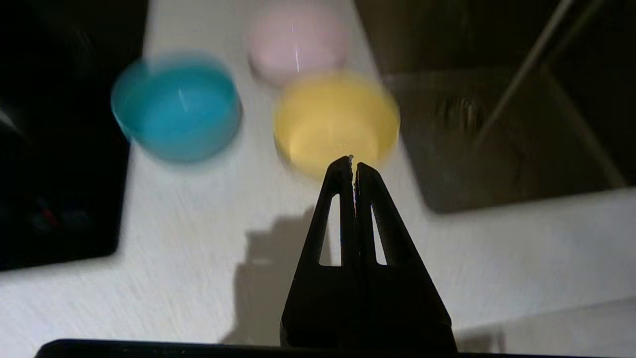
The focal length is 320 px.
Check whether the blue bowl seen at (176, 112) measures more than 300 mm from side to side. No
How much is the distance from the yellow bowl seen at (335, 120) to the blue bowl seen at (176, 112)? 181 mm
